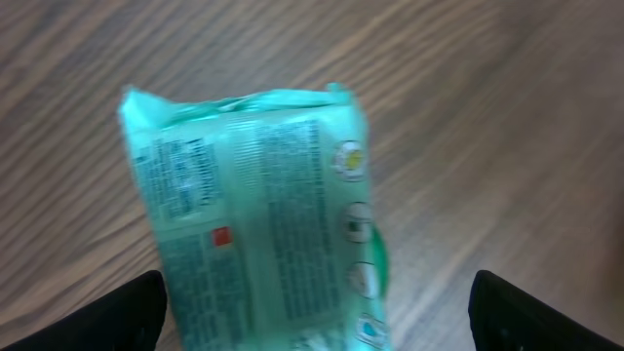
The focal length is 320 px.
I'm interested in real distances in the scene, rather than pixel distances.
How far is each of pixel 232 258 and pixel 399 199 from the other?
0.146 metres

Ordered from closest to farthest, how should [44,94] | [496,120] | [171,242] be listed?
[171,242] < [44,94] < [496,120]

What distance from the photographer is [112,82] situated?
18.7cm

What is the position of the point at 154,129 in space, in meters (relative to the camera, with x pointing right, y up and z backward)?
(-0.046, 0.014, -0.092)

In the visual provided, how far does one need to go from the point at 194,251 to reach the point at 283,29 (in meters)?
0.159

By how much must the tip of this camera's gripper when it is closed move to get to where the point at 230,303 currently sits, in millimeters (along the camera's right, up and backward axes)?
(-24, -5, -1)

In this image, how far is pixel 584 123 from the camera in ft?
0.776

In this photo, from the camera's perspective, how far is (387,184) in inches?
8.43

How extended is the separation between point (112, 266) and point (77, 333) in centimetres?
14.9

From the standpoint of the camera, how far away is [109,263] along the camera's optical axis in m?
0.188

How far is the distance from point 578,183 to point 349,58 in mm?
198

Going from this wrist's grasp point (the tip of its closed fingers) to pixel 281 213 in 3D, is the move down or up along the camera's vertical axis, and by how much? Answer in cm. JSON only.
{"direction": "up", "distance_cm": 2.3}

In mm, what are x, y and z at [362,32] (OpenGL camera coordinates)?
(33, 95, -210)

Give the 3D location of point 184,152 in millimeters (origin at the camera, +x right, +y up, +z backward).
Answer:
(-37, 7, -90)

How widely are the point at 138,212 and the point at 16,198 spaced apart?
0.067m

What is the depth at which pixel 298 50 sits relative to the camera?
20.4 centimetres

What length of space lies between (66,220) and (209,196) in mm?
148

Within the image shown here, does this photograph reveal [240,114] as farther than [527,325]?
Yes

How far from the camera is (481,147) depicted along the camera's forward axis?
0.735 feet

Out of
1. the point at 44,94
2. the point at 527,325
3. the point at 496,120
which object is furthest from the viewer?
the point at 496,120

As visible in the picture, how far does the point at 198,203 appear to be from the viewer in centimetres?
9.2

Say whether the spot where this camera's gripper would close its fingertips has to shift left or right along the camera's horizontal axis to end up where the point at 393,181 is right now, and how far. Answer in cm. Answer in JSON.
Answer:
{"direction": "right", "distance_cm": 5.5}

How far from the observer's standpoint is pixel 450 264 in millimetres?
222

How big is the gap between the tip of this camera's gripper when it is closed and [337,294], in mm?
12

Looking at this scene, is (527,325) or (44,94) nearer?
(527,325)

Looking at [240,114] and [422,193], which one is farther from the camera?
[422,193]

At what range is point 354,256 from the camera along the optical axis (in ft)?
0.329
